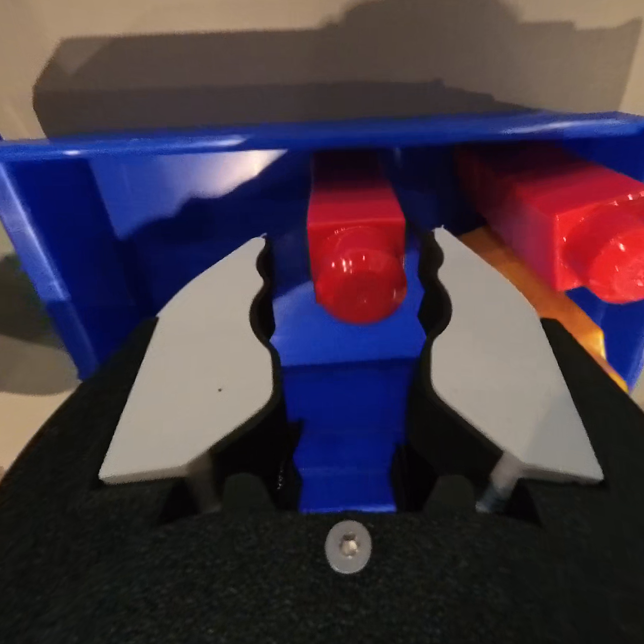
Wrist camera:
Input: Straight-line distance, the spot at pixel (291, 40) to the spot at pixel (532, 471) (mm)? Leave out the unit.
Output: 210
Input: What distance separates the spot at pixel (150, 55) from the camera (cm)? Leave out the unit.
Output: 19.0
